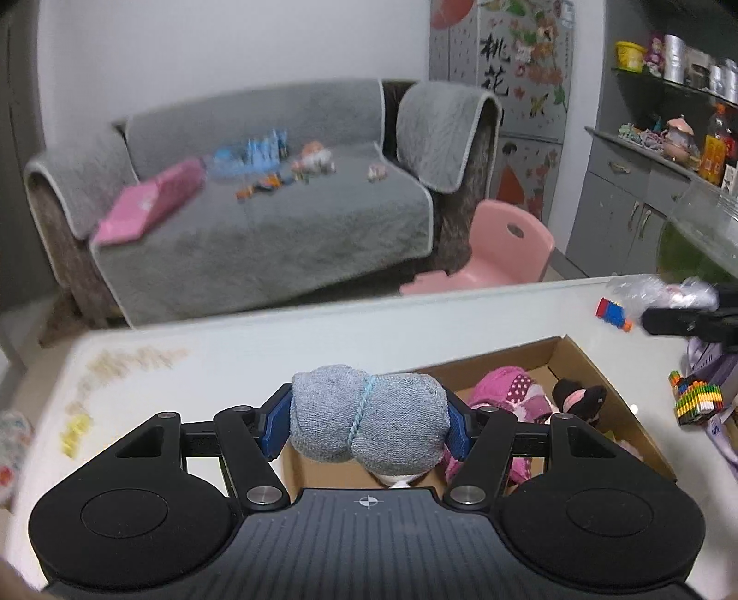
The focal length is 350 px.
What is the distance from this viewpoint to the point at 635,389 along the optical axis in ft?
1.137

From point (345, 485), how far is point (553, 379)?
0.867 feet

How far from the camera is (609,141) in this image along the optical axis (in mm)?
970

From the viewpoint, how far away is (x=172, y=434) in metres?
0.078

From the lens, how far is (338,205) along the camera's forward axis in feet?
3.314

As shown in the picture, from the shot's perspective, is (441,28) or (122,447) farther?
(441,28)

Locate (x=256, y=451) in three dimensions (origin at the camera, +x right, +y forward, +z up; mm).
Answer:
(-28, 78, -34)

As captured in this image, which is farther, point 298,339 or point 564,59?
point 564,59

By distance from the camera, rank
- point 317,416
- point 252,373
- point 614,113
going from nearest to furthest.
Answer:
point 317,416, point 252,373, point 614,113

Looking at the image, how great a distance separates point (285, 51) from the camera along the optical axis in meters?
1.171

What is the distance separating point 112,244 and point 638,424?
128.7 cm

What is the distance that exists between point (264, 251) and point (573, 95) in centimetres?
140.1

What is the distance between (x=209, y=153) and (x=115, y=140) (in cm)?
44.6

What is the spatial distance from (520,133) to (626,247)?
61.1 centimetres

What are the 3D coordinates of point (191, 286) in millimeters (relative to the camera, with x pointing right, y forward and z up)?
(-583, 1023, 95)

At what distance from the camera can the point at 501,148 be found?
1.188 m

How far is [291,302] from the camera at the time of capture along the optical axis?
1168 mm

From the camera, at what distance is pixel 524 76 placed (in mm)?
1004

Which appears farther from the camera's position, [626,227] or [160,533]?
[626,227]

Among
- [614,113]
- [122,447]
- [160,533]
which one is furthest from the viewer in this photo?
[614,113]

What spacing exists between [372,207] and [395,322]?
0.662 meters

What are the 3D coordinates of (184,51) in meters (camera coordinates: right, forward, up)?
(-0.822, 1.028, 1.168)

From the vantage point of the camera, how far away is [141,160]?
3.798 feet
